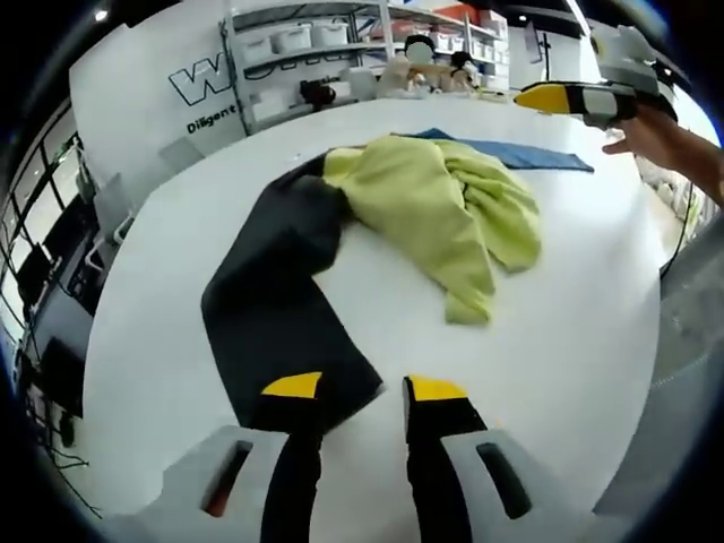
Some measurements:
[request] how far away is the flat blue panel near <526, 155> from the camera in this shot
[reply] That's 32.7 centimeters.
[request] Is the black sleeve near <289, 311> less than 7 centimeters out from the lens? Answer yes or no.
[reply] no
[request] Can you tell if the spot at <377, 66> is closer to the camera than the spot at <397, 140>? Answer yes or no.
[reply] no
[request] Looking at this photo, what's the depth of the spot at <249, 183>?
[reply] Somewhere near 36.1 centimeters.
